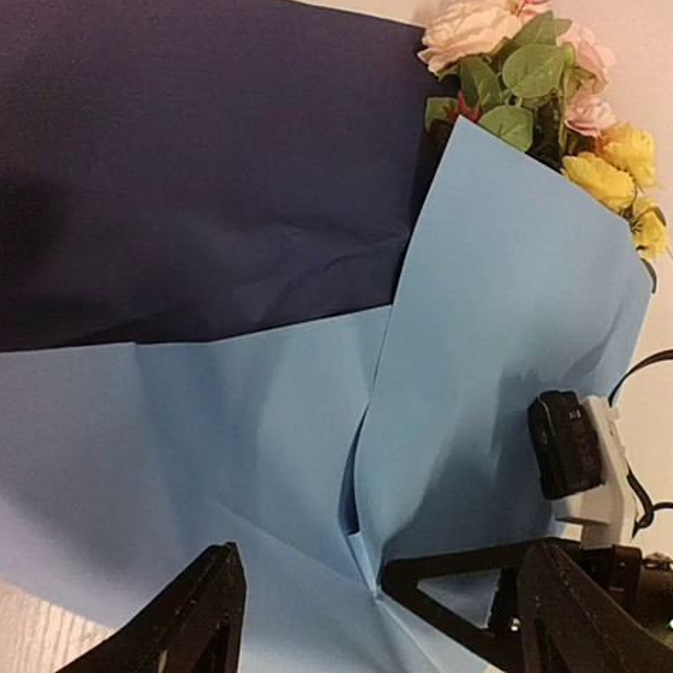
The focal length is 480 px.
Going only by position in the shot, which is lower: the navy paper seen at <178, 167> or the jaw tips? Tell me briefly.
In the shot, the jaw tips appear lower than the navy paper seen at <178, 167>.
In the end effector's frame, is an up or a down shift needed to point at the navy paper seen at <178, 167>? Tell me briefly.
The gripper should go up.
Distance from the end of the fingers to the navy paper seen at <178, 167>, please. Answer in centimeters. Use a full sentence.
The separation between the fingertips and the navy paper seen at <178, 167> measures 15.9 centimetres.
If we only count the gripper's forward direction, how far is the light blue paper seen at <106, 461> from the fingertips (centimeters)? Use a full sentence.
In the gripper's forward direction, the gap from the tips to the light blue paper seen at <106, 461> measures 4.3 centimetres.
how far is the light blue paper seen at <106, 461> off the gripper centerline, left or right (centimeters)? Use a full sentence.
Centering the tool tip on the light blue paper seen at <106, 461> calls for a sideways translation of 9.6 centimetres to the left.
